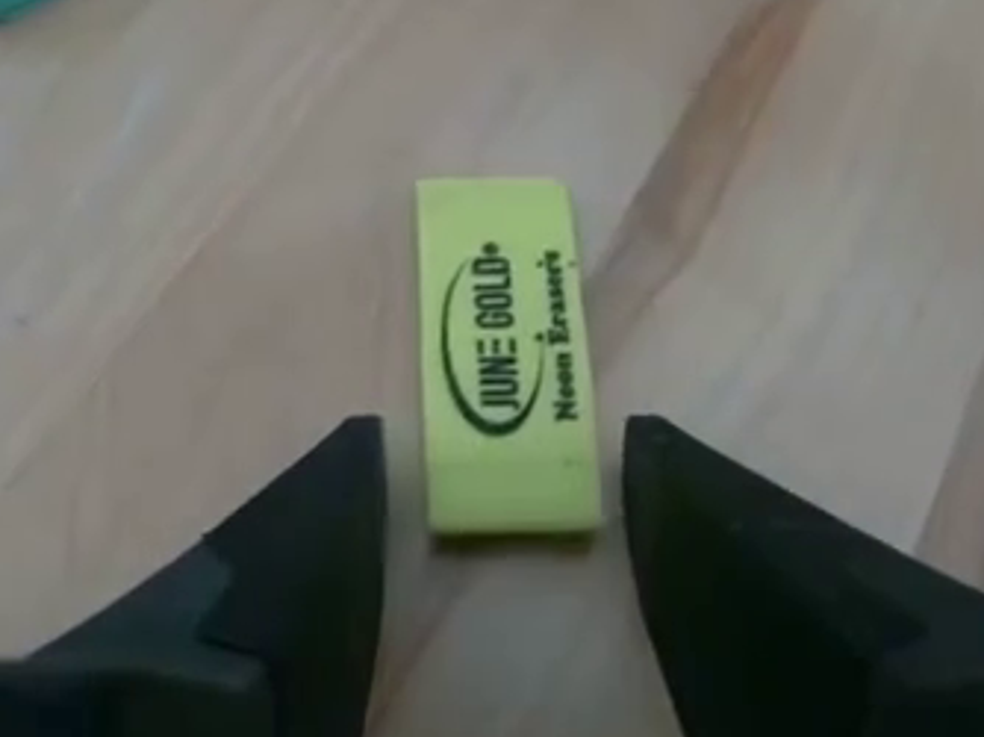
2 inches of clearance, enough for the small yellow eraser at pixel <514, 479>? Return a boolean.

True

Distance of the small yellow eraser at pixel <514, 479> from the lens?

Looks like 10 centimetres.

